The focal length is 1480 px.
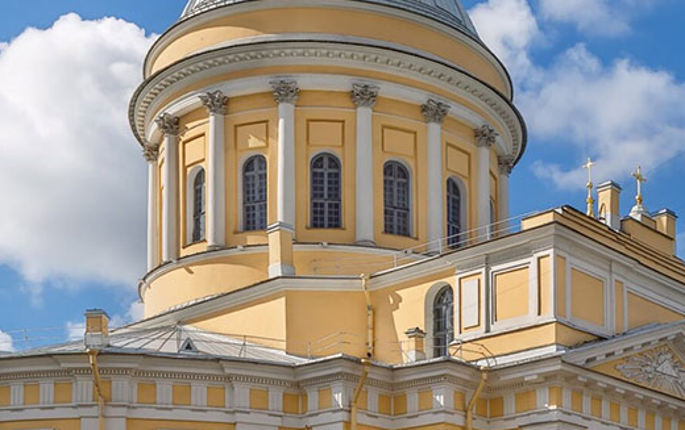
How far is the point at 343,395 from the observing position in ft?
106

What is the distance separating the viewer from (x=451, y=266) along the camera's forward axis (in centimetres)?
3481

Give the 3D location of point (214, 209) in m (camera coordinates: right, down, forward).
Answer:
(-3.31, -0.14, 39.23)

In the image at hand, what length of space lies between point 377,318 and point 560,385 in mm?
6232

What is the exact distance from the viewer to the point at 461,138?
40.7 m

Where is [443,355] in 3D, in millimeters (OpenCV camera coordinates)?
(2371, 3325, 34973)

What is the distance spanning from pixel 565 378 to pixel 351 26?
12299 millimetres

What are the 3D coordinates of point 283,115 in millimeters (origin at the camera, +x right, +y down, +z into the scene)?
(-1484, -2571, 38558)

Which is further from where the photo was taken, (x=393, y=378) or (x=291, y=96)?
(x=291, y=96)

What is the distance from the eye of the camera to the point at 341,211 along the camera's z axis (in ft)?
126

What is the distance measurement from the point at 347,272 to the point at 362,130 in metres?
3.81

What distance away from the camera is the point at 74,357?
105ft

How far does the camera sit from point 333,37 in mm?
38768

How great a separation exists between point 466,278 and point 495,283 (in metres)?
0.89

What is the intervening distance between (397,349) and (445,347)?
1402 mm

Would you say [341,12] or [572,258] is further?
[341,12]

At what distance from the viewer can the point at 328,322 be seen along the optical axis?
3620cm

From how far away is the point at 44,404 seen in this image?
106ft

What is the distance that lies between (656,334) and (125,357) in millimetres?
12014

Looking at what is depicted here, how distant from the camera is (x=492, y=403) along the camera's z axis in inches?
1293
